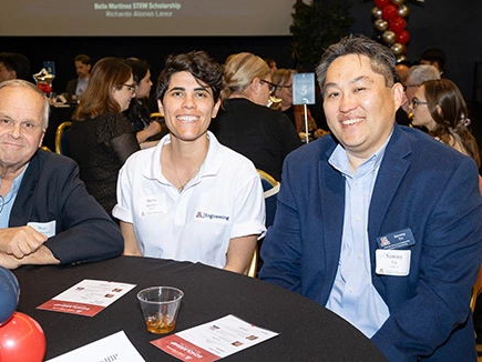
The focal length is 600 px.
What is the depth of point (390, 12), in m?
10.555
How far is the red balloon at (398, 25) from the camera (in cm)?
1059.4
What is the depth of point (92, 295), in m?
1.716
